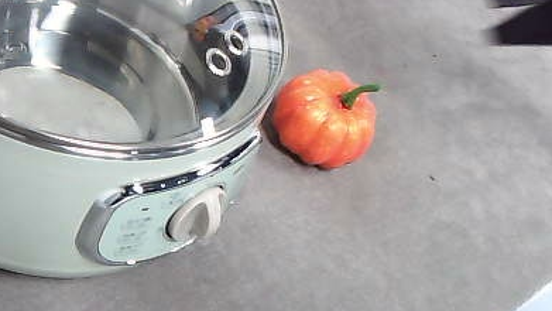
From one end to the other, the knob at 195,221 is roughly 0.037 m.
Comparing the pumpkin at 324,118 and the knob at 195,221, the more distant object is the pumpkin.
